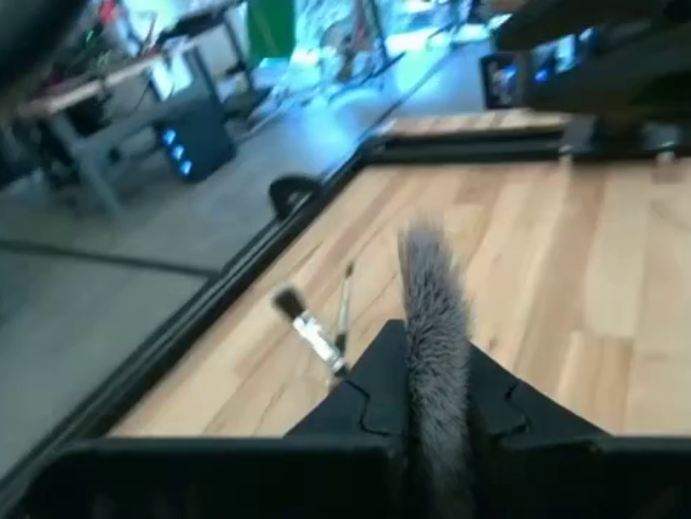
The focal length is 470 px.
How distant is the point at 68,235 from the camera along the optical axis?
3.651 m

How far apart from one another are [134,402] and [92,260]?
9.901 feet

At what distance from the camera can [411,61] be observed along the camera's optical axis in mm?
4342

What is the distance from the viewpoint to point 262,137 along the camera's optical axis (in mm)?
4223

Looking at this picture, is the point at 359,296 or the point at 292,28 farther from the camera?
the point at 292,28

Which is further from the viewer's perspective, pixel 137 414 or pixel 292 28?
pixel 292 28

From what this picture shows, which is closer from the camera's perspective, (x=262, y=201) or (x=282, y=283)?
(x=282, y=283)

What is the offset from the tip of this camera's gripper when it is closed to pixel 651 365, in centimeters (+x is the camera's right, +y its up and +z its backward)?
(20.5, -5.7, -21.4)

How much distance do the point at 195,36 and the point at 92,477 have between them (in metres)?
4.453

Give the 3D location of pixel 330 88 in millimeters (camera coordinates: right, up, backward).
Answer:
(-132, 1601, -4406)

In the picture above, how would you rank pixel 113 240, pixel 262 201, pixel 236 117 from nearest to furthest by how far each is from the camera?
pixel 262 201 → pixel 113 240 → pixel 236 117

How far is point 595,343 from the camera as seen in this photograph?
35.3 cm

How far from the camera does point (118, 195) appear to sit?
4.103 m

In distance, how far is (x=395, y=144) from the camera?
0.770 metres

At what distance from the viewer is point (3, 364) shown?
2374 millimetres

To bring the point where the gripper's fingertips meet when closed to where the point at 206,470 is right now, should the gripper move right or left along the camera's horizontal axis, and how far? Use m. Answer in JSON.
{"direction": "left", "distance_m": 0.028}

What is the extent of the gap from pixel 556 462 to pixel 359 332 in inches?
16.18

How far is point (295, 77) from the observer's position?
4.639 metres

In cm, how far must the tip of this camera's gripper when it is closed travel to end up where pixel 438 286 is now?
2.5

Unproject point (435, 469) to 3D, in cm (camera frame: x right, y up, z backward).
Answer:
(1.4, -3.1, -6.8)

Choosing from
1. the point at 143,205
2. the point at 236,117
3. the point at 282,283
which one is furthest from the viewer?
the point at 236,117

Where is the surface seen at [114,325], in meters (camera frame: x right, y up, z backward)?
(-1.132, -0.323, -2.367)

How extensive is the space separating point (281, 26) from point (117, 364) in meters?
3.554

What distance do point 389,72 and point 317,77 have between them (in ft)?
2.251

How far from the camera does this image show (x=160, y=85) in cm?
374.2

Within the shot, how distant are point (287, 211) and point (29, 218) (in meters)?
4.392

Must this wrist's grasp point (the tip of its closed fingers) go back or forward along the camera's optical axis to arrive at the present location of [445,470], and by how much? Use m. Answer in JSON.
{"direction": "back", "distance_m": 0.040}
